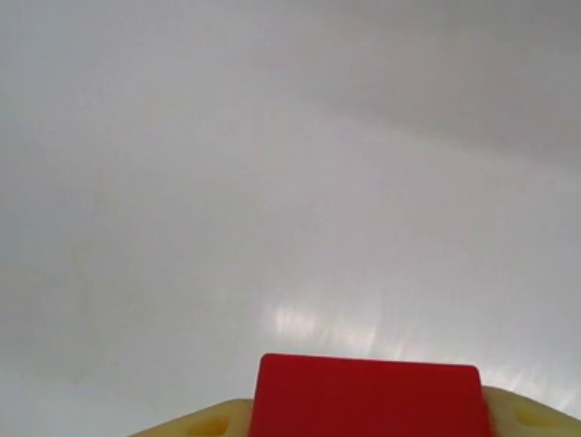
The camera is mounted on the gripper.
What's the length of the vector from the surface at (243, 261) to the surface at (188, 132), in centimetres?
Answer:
Straight line: 5.1 centimeters.
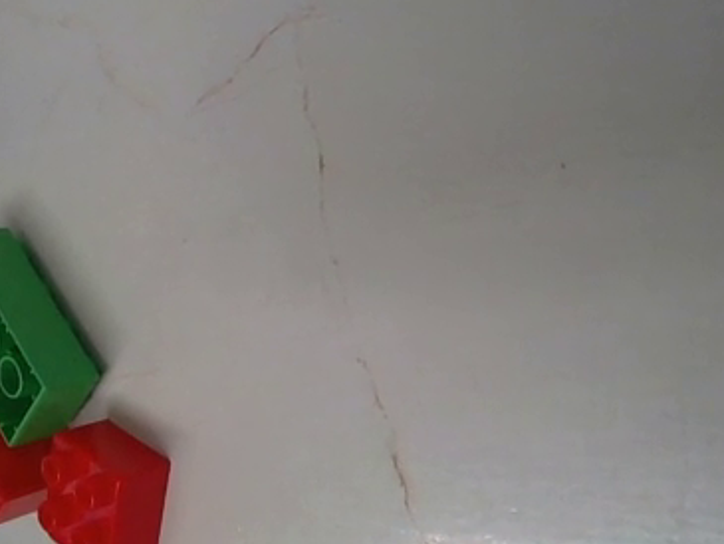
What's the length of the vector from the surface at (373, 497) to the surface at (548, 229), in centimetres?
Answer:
Straight line: 7.7 centimeters.
